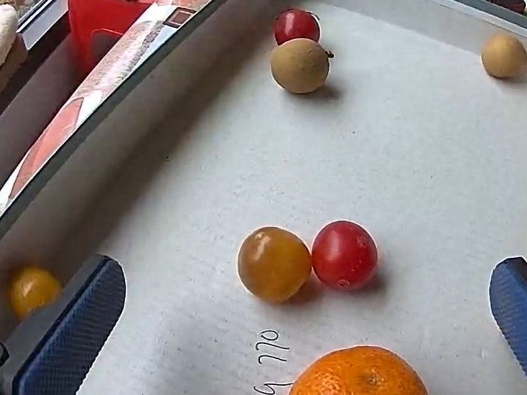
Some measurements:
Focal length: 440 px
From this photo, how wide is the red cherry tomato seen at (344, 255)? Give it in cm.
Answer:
Just about 2.1 cm.
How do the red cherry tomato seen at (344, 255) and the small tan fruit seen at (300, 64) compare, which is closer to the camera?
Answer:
Going with the red cherry tomato.
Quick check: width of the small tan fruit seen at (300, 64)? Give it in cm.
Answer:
Best guess: 2.7 cm.
